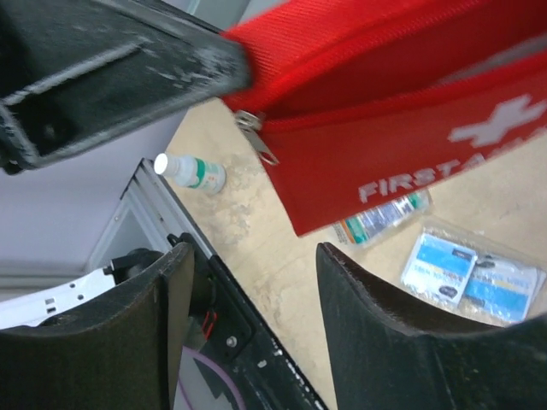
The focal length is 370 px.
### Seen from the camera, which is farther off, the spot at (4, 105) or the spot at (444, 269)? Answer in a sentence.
The spot at (444, 269), it's more distant.

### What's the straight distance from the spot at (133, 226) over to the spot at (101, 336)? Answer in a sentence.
It's about 65.7 centimetres.

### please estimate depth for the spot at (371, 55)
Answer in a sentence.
Its depth is about 11.7 centimetres.

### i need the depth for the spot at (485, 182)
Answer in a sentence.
The spot at (485, 182) sits about 34.3 centimetres away.

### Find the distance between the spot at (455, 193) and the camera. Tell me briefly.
About 35.7 centimetres.

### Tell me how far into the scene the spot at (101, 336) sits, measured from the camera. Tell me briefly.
Around 6.1 centimetres.

